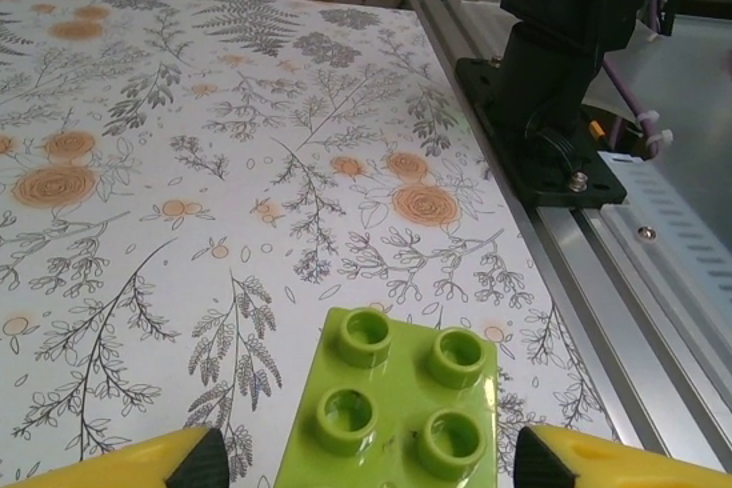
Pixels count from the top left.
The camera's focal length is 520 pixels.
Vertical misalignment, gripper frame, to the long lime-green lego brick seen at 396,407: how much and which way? 15 millimeters up.
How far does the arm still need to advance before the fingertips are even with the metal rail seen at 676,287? Approx. 174 millimeters.
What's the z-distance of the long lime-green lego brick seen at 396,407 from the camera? Approx. 82 millimeters.
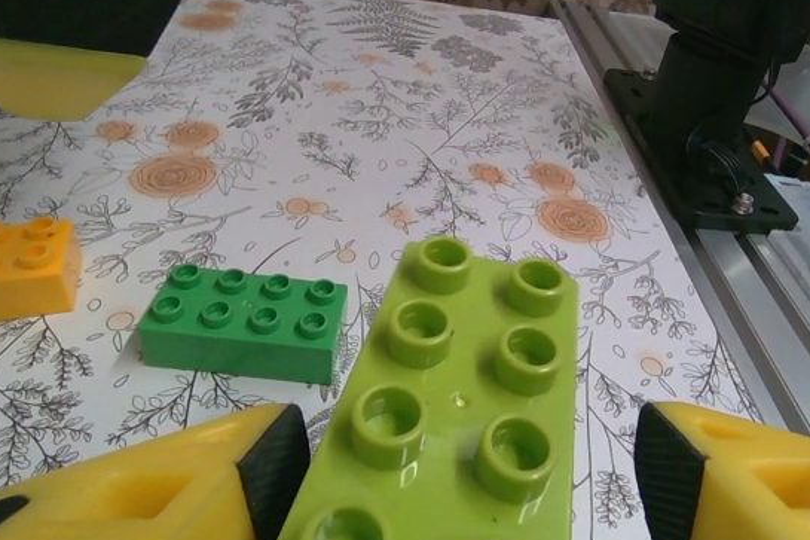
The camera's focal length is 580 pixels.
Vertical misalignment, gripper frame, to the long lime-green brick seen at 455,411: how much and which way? 15 millimeters up.
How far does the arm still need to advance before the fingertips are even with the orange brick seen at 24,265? Approx. 100 millimeters.
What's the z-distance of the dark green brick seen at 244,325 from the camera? Approx. 193 millimeters.
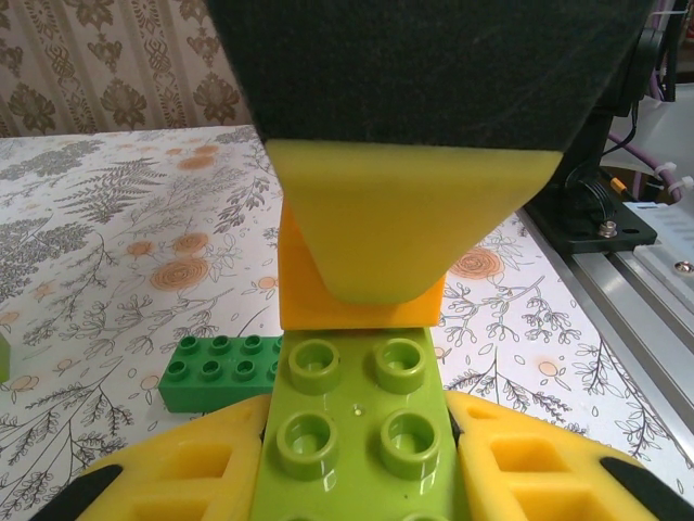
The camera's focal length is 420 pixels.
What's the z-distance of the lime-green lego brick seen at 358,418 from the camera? Approx. 71 millimeters.
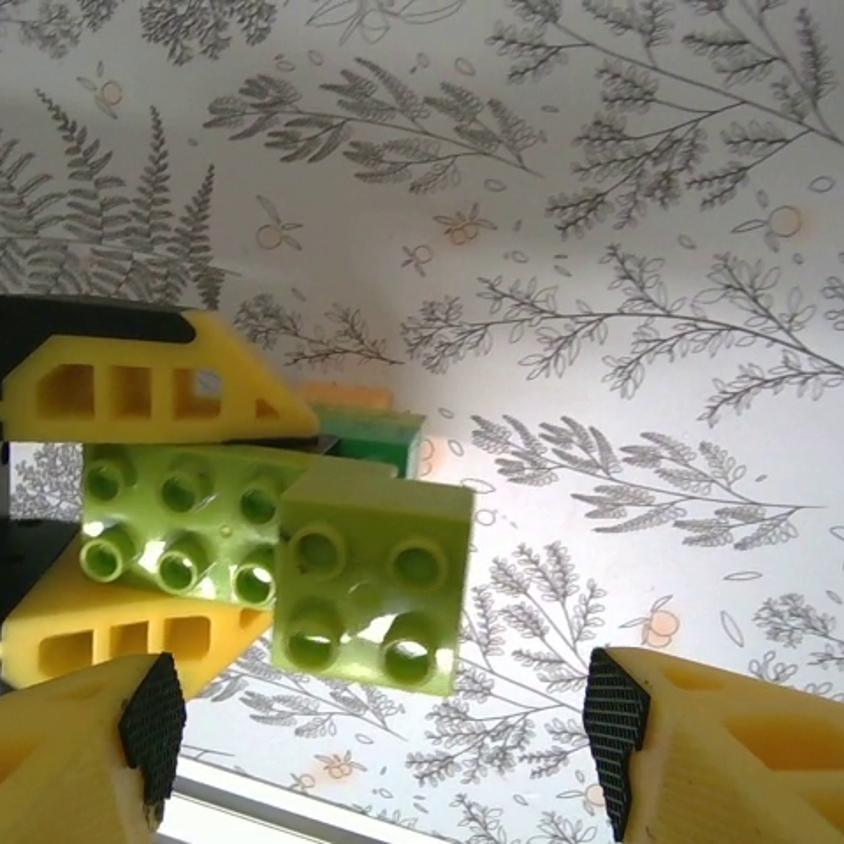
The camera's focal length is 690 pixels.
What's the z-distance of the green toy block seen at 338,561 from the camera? Approx. 109 millimeters.
